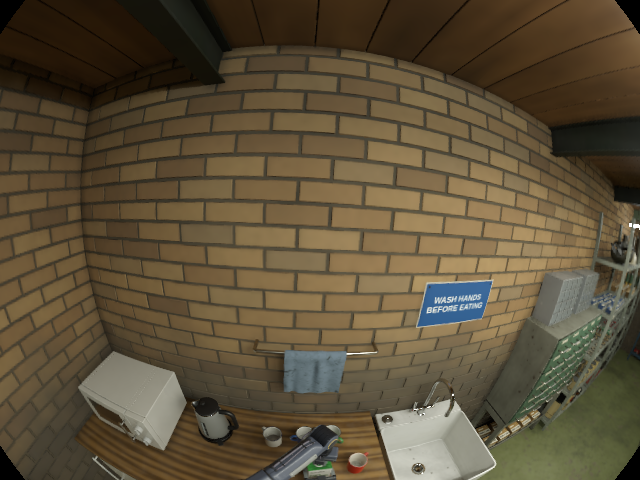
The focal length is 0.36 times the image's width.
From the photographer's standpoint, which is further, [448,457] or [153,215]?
[448,457]

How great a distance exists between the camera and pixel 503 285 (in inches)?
36.03

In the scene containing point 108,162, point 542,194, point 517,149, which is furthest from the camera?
point 542,194

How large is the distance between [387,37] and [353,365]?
4.397 ft

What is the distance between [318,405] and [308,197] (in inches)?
40.76

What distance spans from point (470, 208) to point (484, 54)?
63.8 cm

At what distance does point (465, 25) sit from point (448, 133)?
1.485 ft

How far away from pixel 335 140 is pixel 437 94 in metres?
0.496

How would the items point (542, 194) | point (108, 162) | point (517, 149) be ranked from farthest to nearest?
point (542, 194) → point (517, 149) → point (108, 162)

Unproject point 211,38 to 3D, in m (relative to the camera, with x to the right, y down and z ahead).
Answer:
(-0.380, -0.706, 0.516)

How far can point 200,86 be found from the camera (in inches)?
26.23

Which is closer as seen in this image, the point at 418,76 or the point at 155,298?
the point at 418,76

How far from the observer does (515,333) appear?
1.006 m

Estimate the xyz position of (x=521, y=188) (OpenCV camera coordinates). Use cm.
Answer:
(101.4, -25.9, 81.7)

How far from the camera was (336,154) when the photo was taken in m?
0.756

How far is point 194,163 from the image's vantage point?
0.727 metres

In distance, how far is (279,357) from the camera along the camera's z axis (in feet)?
2.993

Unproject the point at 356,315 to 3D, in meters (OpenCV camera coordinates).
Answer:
(0.147, 0.304, 0.880)

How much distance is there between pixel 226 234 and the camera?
2.586 ft

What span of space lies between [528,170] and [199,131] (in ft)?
5.031

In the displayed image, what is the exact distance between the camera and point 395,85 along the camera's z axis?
0.714m

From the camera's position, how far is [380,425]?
0.942m
